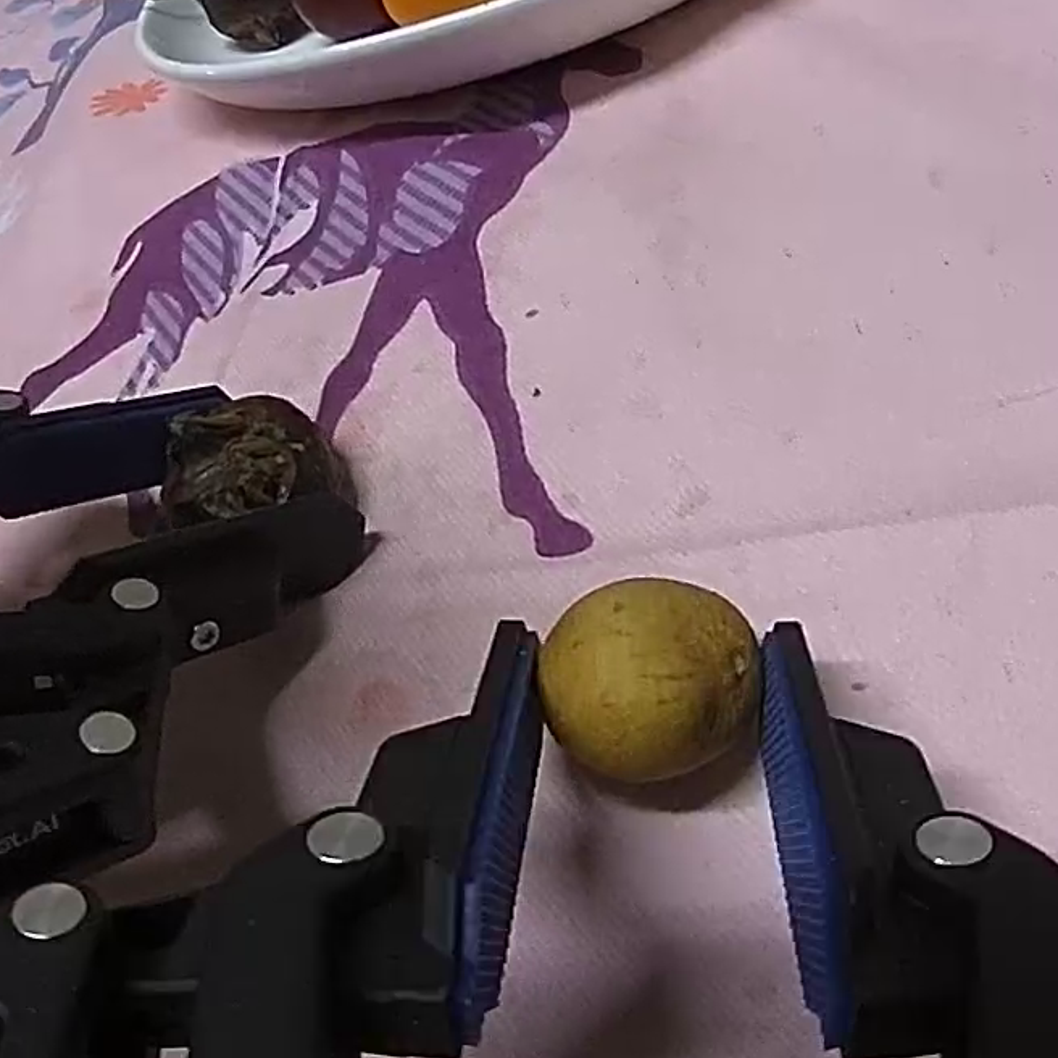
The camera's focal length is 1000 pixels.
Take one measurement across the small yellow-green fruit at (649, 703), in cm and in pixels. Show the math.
Actual size ≈ 2.5 cm
Edges: (649, 576), (649, 789)
Apparent size = 789 − 576 = 213 px
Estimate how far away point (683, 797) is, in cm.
12.7
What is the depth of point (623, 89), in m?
0.25
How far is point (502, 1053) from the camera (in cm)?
10.8
